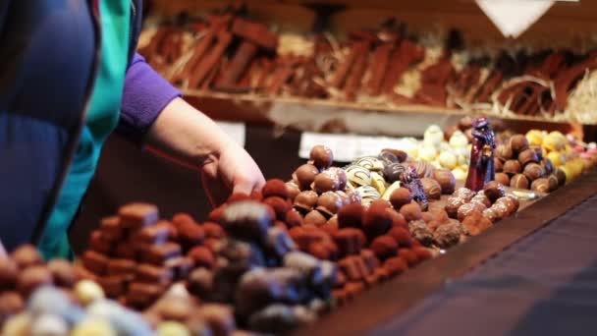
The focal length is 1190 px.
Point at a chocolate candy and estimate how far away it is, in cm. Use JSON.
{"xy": [247, 220], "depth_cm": 138.7}
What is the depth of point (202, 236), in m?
1.465
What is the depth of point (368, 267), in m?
1.491
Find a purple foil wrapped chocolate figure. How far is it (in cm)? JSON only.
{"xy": [481, 155], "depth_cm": 217.0}
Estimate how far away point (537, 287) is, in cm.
150.3
